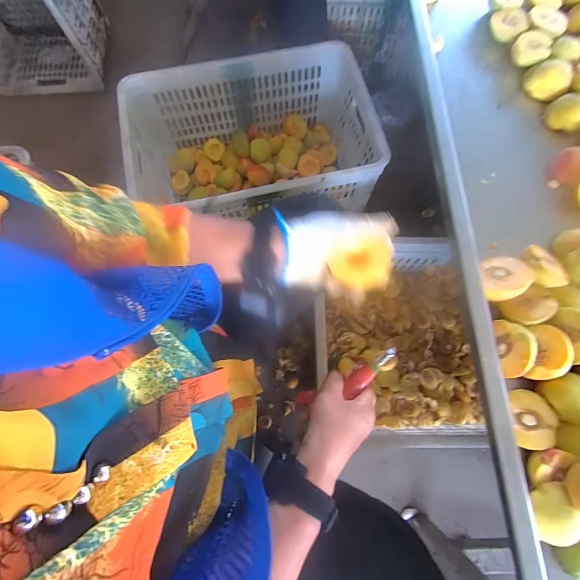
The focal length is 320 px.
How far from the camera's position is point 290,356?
788 mm

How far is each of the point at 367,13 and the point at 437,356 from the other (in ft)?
2.96

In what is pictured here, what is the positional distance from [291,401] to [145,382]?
1.922 ft

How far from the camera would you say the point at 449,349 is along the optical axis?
2.153 ft

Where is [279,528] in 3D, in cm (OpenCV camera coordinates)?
(-0.9, 20.0, 26.8)

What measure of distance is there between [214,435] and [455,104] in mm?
582

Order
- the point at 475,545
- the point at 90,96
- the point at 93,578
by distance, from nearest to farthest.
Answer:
the point at 93,578 < the point at 475,545 < the point at 90,96

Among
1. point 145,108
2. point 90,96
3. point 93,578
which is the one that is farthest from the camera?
point 90,96

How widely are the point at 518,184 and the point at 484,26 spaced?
1.061 feet

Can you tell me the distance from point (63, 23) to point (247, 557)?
1204 mm

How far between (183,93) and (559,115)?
735 millimetres

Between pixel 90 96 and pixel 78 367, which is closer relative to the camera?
pixel 78 367

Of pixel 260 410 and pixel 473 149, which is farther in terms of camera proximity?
pixel 260 410

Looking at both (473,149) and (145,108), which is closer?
(473,149)

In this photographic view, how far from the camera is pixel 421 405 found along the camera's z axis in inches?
22.73

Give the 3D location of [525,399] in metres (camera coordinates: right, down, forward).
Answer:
(0.267, 0.124, 0.362)

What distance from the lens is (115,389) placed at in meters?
0.20

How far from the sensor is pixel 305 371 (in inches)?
30.62

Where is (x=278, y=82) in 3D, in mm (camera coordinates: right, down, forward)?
(-29, -501, 770)

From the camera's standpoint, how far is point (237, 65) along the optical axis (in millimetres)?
723

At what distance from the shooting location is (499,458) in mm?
333

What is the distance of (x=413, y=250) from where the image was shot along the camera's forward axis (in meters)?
0.60

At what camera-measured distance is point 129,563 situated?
182mm
